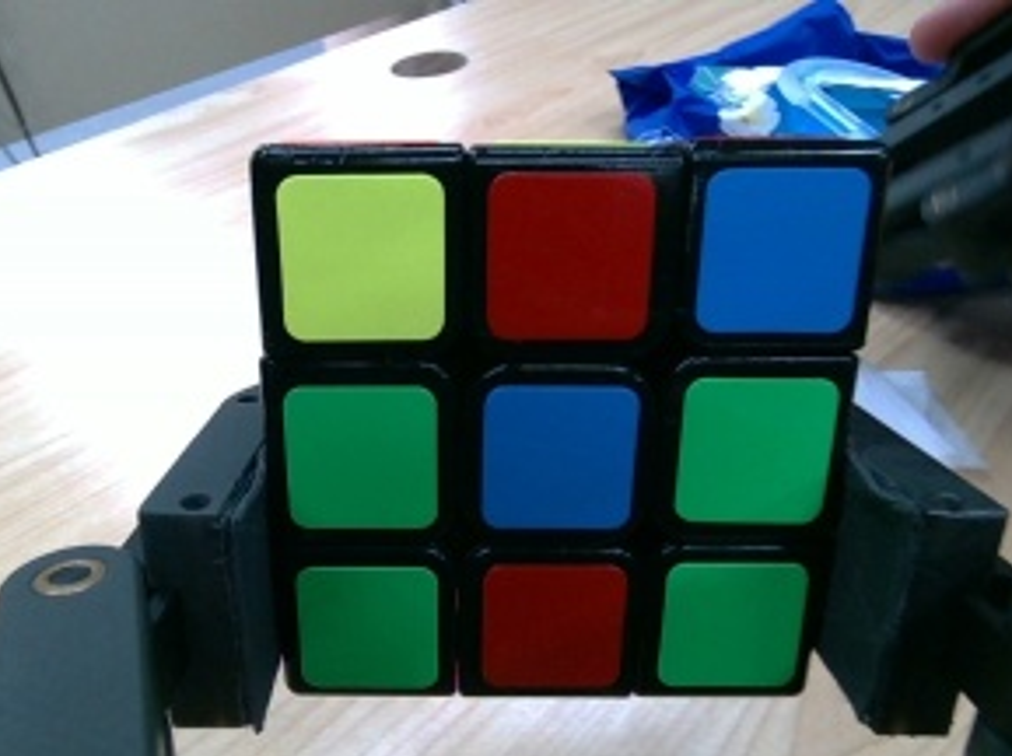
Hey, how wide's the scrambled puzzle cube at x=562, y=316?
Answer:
~2.4 inches
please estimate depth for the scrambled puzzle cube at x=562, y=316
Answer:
~3.1 inches
